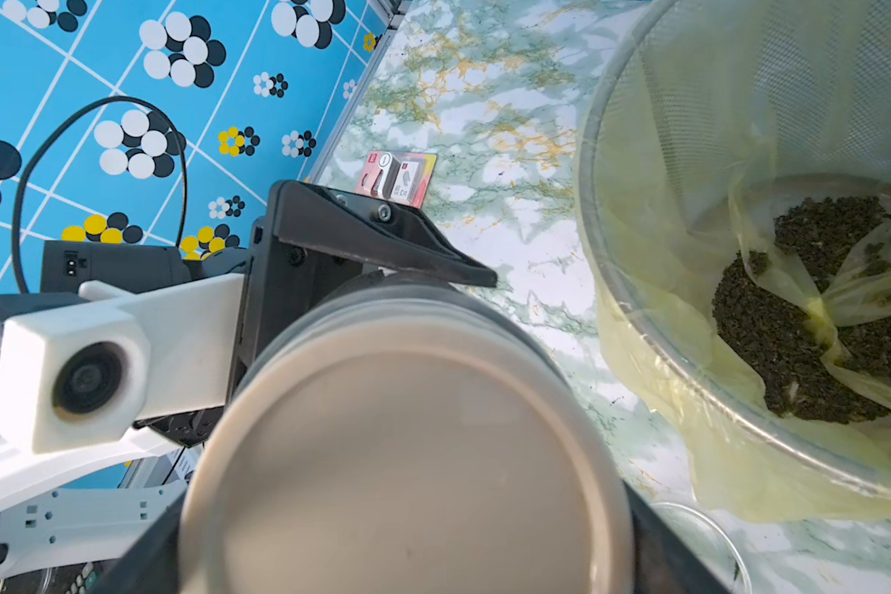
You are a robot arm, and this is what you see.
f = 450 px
How far is the beige lid at pixel 406,516 laterally from where the fingertips are? Answer in a sentence.
=> The lateral move that lines the hand up with the beige lid at pixel 406,516 is 0.3 cm right.
